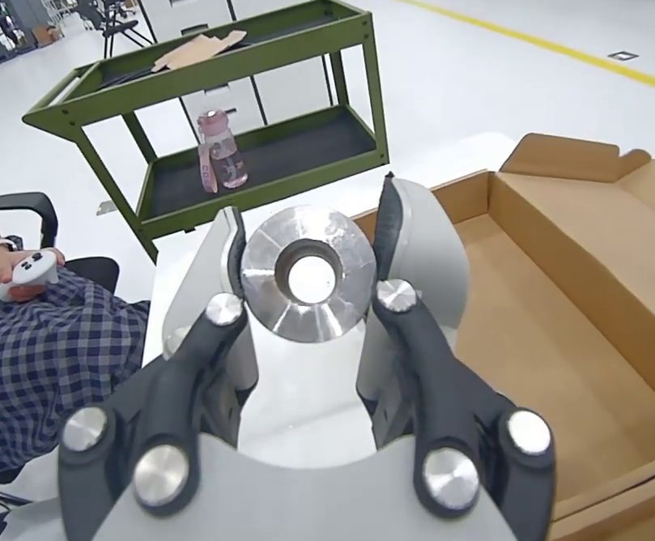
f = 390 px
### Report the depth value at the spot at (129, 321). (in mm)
537mm

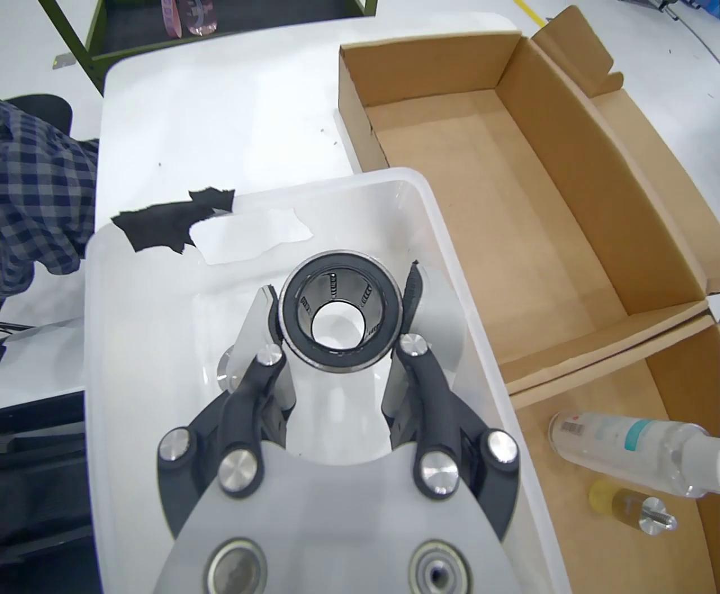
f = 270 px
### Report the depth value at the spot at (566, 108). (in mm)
251mm

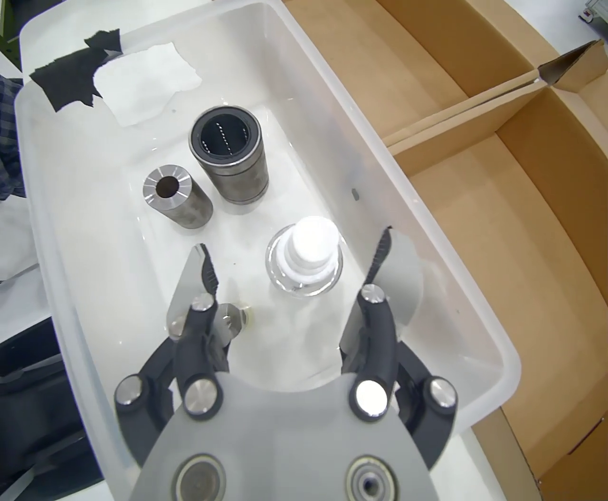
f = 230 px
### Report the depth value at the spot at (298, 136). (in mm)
223mm

